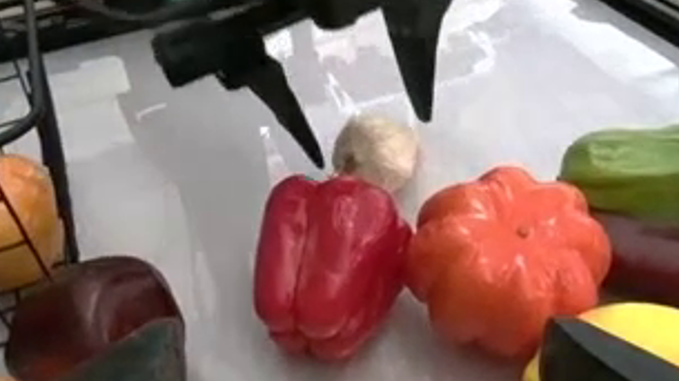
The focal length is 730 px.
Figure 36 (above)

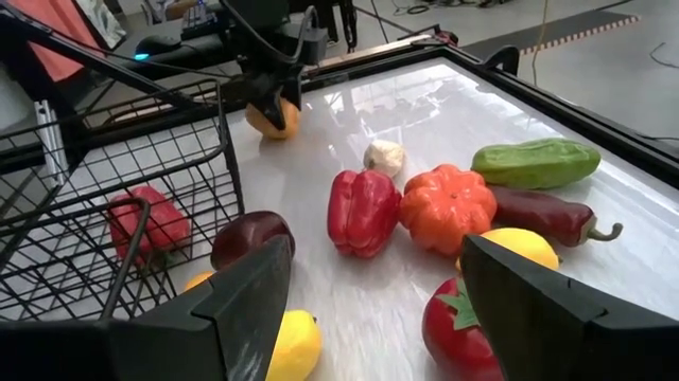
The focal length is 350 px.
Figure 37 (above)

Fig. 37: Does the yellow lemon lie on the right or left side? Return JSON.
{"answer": "right"}
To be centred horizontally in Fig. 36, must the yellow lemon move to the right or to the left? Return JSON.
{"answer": "left"}
